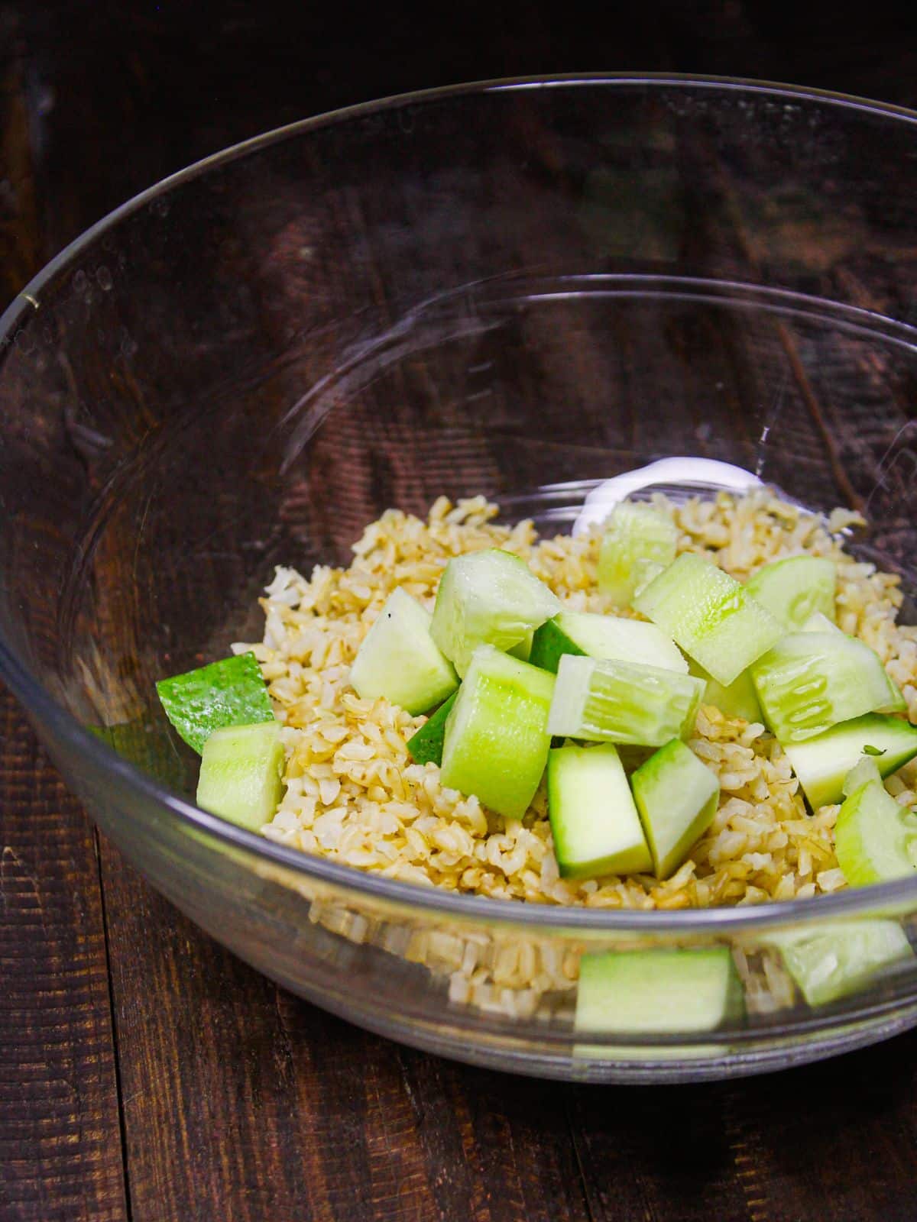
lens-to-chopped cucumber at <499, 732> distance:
33 cm
